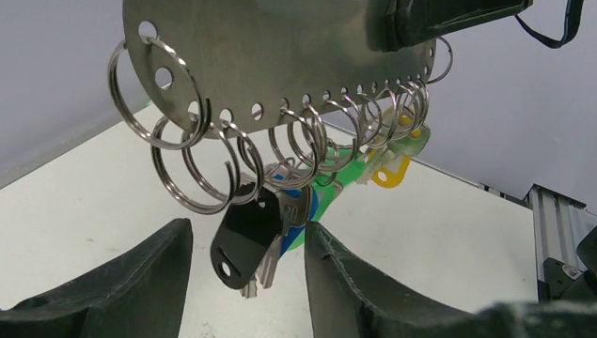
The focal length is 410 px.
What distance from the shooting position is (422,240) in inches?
24.65

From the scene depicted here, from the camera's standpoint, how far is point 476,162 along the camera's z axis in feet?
2.745

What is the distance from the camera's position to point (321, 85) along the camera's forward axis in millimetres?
118

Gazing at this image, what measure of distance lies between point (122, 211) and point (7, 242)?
0.453 ft

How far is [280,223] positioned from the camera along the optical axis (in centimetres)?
13.1

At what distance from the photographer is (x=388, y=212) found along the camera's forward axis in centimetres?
66.2

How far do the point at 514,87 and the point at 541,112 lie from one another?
2.50 inches

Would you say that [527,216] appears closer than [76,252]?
No

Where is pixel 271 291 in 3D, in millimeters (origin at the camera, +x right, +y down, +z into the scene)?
(-34, 149, 488)

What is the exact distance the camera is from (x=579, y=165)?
0.769 metres

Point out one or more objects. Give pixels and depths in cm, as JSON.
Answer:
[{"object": "grey metal plate", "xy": [260, 17], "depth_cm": 9.5}, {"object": "black-headed key", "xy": [246, 240], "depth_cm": 12.9}]

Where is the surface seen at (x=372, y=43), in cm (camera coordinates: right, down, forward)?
(2.4, -4.2, 13.9)

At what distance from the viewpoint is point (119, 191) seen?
1.833 ft

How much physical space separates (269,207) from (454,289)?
0.506m

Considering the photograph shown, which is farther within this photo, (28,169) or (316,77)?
(28,169)

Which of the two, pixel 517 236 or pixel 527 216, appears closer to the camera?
pixel 517 236

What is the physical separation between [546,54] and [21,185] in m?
0.828

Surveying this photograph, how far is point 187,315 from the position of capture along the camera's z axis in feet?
1.423
